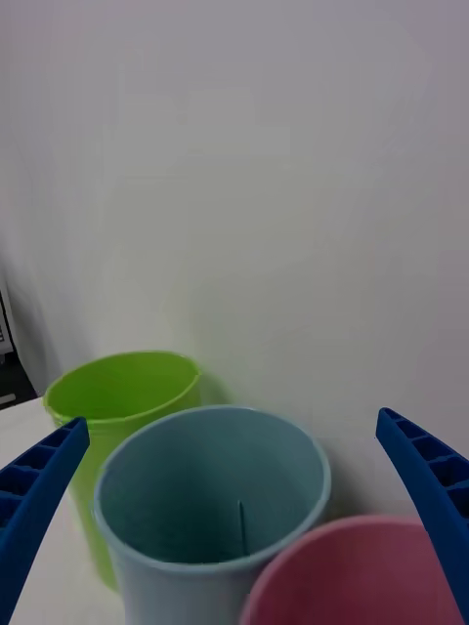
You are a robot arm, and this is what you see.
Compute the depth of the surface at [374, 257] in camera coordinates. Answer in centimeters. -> Maybe 25.6 centimeters.
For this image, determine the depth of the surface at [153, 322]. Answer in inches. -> About 23.2 inches.
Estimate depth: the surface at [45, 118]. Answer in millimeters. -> Maybe 823 millimeters.
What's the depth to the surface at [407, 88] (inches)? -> The surface at [407, 88] sits about 8.4 inches away.
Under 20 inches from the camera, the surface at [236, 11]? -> yes
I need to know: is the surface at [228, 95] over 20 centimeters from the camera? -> yes
